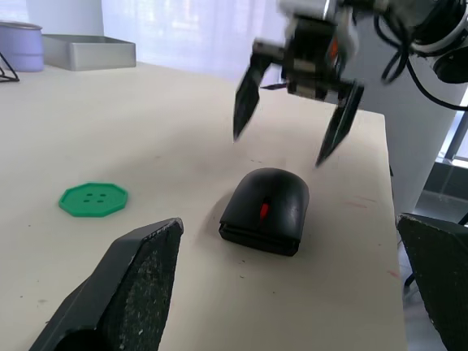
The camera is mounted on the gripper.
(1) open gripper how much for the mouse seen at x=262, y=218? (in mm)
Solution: I'd say 59mm.
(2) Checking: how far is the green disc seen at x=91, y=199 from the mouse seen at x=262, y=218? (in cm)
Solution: My estimate is 13.8cm.
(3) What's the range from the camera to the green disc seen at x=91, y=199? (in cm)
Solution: It's roughly 25.1cm from the lens.
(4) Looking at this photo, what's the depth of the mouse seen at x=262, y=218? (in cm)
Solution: Looks like 23.1cm.
